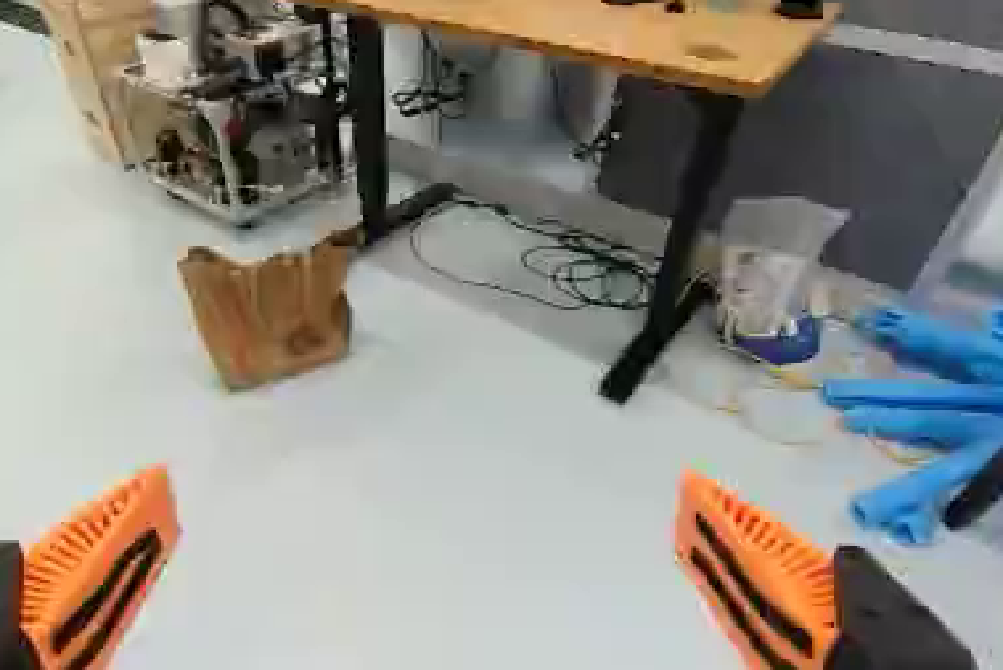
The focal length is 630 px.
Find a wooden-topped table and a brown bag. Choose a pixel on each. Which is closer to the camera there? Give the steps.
Wooden-topped table: pixel (572, 25), depth ≈ 112.5 cm
Brown bag: pixel (271, 316), depth ≈ 133.5 cm
Compare the depths: 112.5 < 133.5
Closer to the camera: wooden-topped table
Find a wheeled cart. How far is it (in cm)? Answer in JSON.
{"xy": [236, 120], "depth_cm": 169.3}
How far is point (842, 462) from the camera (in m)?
1.252
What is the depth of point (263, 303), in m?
1.310
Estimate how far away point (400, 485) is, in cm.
120.4
